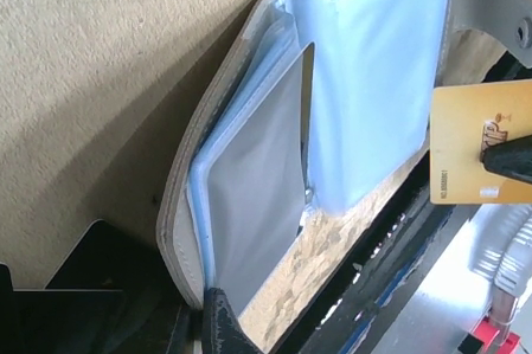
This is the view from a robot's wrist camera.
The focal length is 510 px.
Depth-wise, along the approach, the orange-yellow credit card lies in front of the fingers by 9.1 cm.
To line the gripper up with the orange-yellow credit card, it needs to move 12.0 cm to the right.
